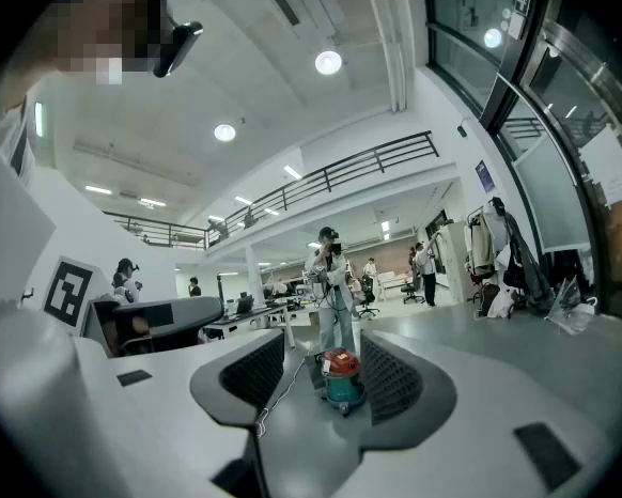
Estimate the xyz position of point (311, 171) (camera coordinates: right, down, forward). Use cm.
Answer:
(0.3, -207.3, 409.4)

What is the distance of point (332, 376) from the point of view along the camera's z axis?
0.982 meters

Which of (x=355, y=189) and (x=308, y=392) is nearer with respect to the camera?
(x=308, y=392)

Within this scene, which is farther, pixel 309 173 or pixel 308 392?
pixel 309 173

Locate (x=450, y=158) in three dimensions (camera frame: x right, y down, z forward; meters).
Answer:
(2.731, -1.810, 2.327)

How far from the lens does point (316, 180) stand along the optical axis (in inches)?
154.09

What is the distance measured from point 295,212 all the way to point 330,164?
1.551m

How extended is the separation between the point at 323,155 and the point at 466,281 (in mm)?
4555

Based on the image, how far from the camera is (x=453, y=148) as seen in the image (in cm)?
211.0

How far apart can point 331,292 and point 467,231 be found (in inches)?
109.43

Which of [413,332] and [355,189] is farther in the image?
[355,189]

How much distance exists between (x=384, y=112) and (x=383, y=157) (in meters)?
1.557

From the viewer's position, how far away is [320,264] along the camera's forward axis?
5.722ft

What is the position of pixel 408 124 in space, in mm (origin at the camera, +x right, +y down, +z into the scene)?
(2340, -3055, 2985)

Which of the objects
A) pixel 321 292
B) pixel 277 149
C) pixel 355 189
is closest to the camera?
pixel 321 292

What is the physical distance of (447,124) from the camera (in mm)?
1960

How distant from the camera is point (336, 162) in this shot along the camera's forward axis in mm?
3694

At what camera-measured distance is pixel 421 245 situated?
3.681m

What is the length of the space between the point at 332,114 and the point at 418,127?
2.246m

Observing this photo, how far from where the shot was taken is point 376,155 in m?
3.279

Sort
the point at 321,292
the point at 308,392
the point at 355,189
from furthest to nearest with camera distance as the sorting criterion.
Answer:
the point at 355,189 → the point at 321,292 → the point at 308,392

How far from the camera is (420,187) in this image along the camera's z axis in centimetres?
272.6

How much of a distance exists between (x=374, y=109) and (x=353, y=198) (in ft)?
8.840
